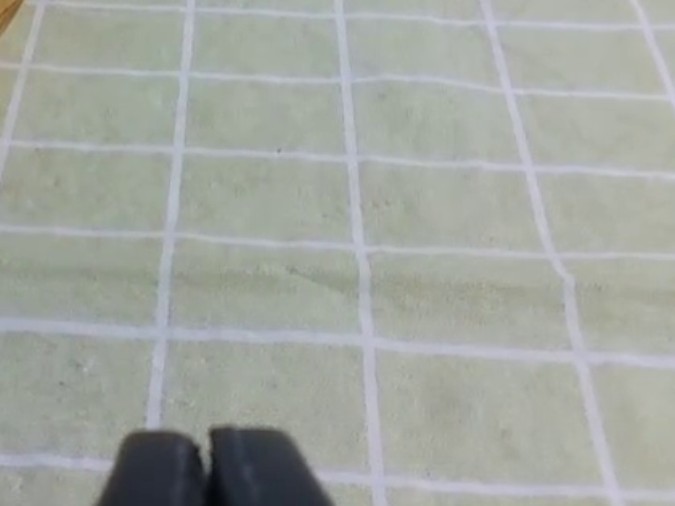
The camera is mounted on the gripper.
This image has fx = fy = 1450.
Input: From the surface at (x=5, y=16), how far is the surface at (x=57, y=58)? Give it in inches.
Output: About 1.9 inches
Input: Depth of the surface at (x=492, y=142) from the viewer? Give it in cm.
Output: About 41.4 centimetres
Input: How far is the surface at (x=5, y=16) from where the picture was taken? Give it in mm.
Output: About 383 millimetres
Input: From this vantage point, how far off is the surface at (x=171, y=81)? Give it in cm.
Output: About 42.6 centimetres
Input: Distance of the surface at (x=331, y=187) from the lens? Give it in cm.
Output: About 39.1 centimetres
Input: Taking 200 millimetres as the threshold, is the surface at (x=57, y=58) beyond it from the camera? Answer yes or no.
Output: Yes
